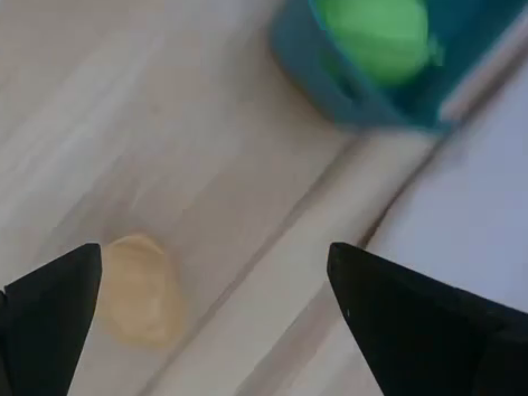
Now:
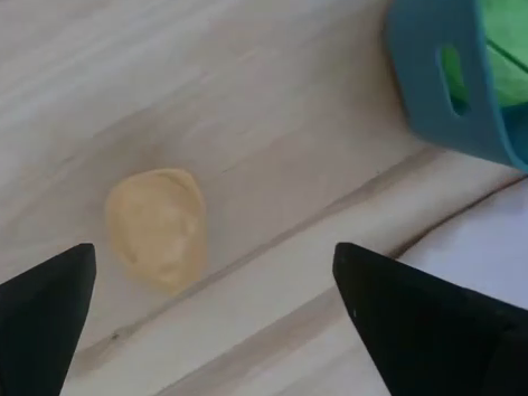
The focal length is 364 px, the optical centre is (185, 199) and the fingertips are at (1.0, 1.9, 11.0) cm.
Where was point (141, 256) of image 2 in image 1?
[125, 323]
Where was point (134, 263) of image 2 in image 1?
[121, 330]
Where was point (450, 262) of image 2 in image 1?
[415, 238]
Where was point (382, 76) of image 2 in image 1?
[286, 85]
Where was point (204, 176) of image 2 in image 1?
[162, 230]
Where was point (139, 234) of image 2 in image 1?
[115, 305]
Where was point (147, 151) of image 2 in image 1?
[105, 226]
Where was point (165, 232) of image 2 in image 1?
[140, 295]
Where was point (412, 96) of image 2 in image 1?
[313, 98]
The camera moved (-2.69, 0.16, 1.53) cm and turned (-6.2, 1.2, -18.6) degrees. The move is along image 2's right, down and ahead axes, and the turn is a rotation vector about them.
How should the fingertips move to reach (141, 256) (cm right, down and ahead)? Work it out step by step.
Match in image 1: (125, 323)
Lens distortion: small
With the camera's turn undone = (125, 323) rotated by (6.2, -1.2, 18.6) degrees = (90, 256)
Disparity in x = 90 − 141 = -51 px
Pixels from centre = 90 − 185 = -95 px
Depth = (focal length × move right − pixels from centre × move ahead) / disparity = (364 × (-2.69) − (-95) × 1.53) / (-51) = (-979.16 − (-145.35)) / (-51) = -833.81 / (-51) = 16.3 cm
Right of the camera = (x − centre x) × depth / focal length = (141 − 185) × 16.3 / 364 = -2.0 cm
Down from the camera = (y − centre y) × depth / focal length = (256 − 199) × 16.3 / 364 = 2.6 cm
Offset = (right, down, depth) − fingertips = (-2.0, 2.6, 16.3) − (1.0, 1.9, 11.0) = (-3.0, 0.7, 5.3) cm
Would closing now pinch that exact spot? no
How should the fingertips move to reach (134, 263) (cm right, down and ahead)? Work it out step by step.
Match in image 1: (121, 330)
Lens distortion: small
With the camera's turn undone = (121, 330) rotated by (6.2, -1.2, 18.6) degrees = (84, 261)
Disparity in x = 84 − 134 = -50 px
Pixels from centre = 84 − 185 = -101 px
Depth = (focal length × move right − pixels from centre × move ahead) / disparity = (364 × (-2.69) − (-101) × 1.53) / (-50) = (-979.16 − (-154.53)) / (-50) = -824.63 / (-50) = 16.5 cm
Right of the camera = (x − centre x) × depth / focal length = (134 − 185) × 16.5 / 364 = -2.3 cm
Down from the camera = (y − centre y) × depth / focal length = (263 − 199) × 16.5 / 364 = 2.9 cm
Offset = (right, down, depth) − fingertips = (-2.3, 2.9, 16.5) − (1.0, 1.9, 11.0) = (-3.3, 1.0, 5.5) cm
Would closing now pinch that exact spot? no
